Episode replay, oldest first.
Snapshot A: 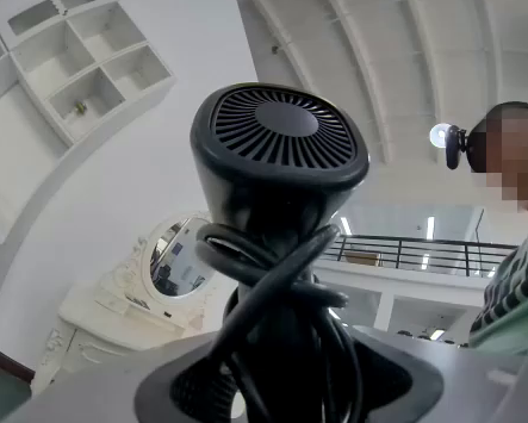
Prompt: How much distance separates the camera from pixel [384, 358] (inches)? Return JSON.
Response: {"value_in": 2.0}

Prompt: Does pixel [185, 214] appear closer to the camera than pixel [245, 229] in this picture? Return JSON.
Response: {"value": false}

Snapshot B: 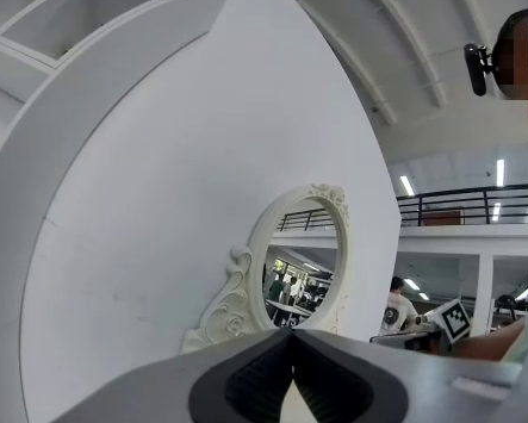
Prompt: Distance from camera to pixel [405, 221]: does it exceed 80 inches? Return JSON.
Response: {"value": true}

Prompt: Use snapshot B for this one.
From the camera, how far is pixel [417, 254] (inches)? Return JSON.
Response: {"value_in": 97.6}

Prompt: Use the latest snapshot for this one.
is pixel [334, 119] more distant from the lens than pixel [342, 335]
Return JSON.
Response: {"value": true}

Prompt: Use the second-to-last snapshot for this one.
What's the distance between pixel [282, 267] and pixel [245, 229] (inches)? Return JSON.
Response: {"value_in": 1.0}

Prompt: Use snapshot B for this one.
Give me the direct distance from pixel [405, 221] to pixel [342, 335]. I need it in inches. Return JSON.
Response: {"value_in": 134.9}

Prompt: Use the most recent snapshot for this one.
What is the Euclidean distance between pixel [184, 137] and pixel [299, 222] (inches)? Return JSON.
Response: {"value_in": 19.9}

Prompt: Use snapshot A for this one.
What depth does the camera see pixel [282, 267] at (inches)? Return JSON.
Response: {"value_in": 3.0}

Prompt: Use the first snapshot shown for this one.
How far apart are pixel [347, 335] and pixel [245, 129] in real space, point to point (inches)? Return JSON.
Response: {"value_in": 4.4}

